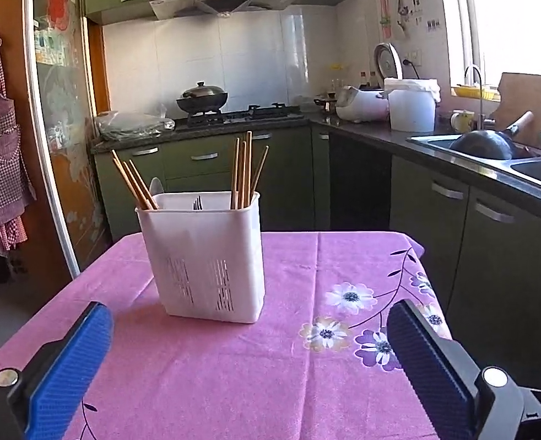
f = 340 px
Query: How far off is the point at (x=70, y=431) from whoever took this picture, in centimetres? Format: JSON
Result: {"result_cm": 25.0}
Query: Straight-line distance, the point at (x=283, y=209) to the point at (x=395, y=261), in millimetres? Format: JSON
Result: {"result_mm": 1563}
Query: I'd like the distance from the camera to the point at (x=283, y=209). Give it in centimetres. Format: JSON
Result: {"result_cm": 208.6}
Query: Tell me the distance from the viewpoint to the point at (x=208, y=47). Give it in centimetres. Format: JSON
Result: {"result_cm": 212.9}
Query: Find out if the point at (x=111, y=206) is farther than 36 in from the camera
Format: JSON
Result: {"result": true}
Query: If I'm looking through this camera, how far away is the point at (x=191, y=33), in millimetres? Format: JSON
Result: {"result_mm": 2070}
